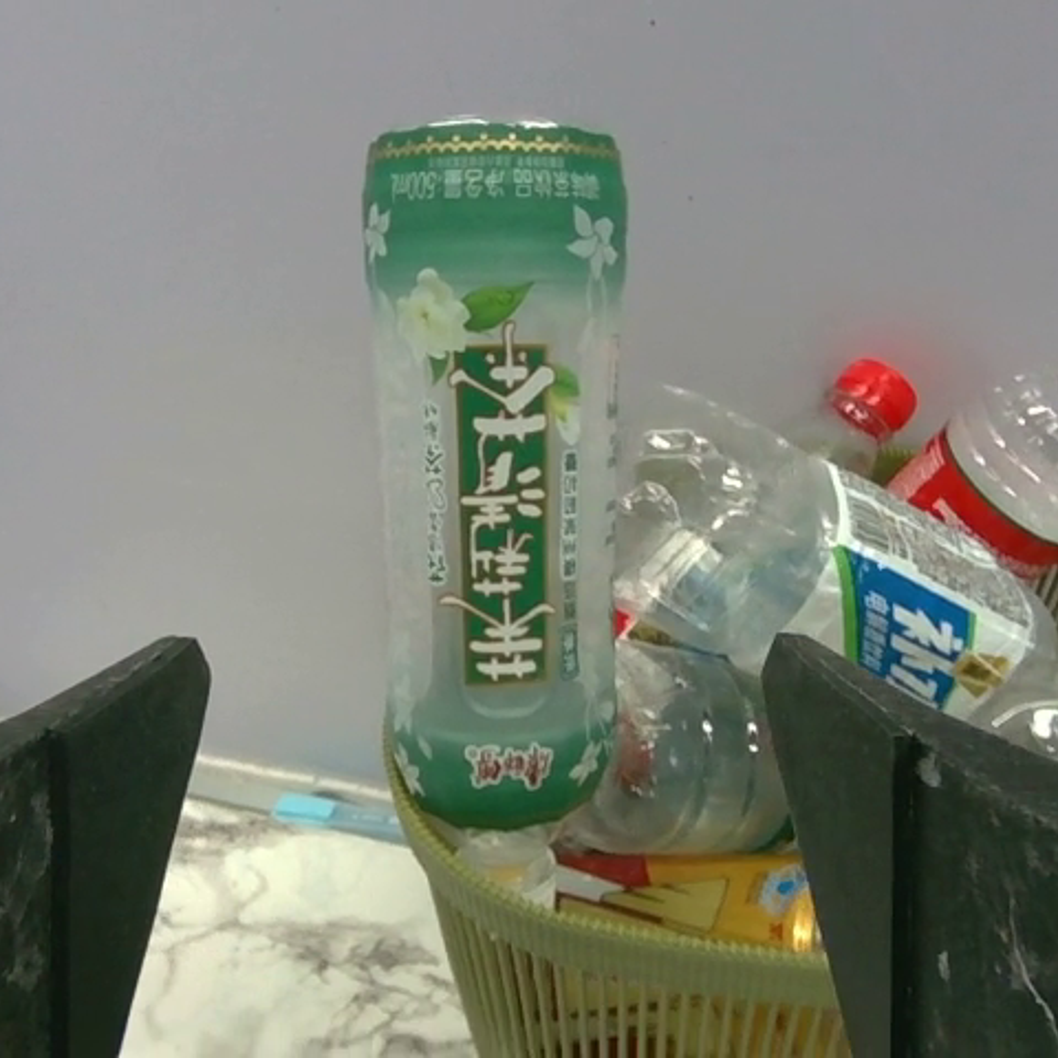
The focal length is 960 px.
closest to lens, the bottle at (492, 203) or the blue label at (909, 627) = the bottle
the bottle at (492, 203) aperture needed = 2 inches
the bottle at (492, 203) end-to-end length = 7 inches
